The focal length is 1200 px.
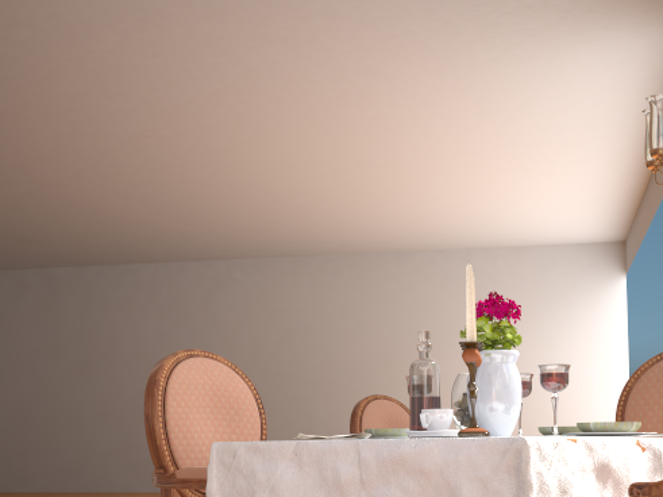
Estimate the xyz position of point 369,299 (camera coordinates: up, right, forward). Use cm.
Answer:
(-85, 63, 2014)

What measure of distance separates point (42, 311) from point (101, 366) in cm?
152

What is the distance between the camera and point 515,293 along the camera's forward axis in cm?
1975

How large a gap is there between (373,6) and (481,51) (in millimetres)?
1460

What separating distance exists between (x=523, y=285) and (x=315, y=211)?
4.62m

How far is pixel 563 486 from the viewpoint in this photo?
6.48 ft

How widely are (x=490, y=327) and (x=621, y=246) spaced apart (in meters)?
17.7

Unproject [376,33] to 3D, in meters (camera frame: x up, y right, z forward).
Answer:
(1.71, 0.35, 9.83)

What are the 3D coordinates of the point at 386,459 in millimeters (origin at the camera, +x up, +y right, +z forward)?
(-374, 98, 2106)

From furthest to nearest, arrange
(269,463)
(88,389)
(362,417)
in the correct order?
(88,389) → (362,417) → (269,463)

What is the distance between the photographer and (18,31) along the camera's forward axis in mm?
9551

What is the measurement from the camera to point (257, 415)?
3.17 m

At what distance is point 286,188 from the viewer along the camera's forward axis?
15.3 meters

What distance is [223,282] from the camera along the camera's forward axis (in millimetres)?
20626

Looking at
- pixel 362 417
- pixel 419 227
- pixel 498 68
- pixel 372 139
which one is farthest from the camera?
pixel 419 227

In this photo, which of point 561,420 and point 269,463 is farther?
point 561,420

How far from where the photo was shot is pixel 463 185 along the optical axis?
15.4 m

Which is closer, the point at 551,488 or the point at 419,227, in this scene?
the point at 551,488

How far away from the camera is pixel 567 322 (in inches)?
769

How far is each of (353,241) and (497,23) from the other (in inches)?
378

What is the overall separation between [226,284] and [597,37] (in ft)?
37.7

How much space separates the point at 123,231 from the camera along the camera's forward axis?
1795 centimetres
